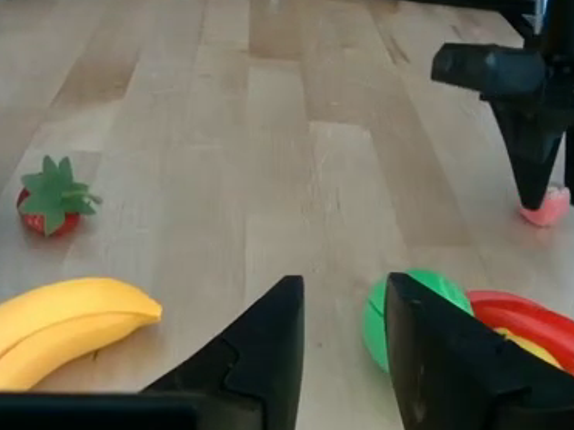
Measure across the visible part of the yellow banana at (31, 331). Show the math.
Physical size ≈ 3.1 cm
Opposite edges: (15, 299), (52, 370)
Size in the image = sqrt((52 - 15)^2 + (370 - 299)^2) = 80 px
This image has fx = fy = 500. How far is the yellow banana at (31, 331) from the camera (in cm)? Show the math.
Distance from the camera = focal length * physical size / size in the image = 500 * 3.1 / 80 = 19.4 cm
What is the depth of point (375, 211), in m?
0.316
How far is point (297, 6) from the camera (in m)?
0.560
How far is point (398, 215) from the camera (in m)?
0.316
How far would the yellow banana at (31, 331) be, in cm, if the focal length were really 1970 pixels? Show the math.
Distance from the camera = focal length * physical size / size in the image = 1970 * 3.1 / 80 = 76.3 cm
